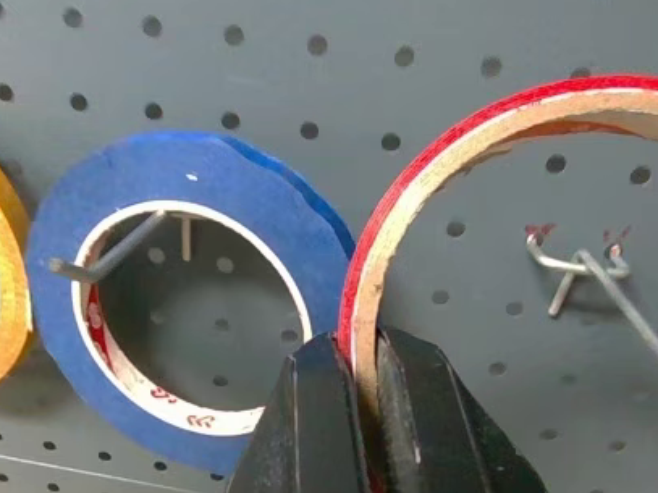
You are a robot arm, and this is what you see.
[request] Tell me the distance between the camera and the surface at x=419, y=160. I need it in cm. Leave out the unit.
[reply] 9.2
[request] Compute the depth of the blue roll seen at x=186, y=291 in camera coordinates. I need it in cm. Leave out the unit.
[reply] 20.6
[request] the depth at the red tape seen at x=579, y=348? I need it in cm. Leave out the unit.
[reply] 20.3
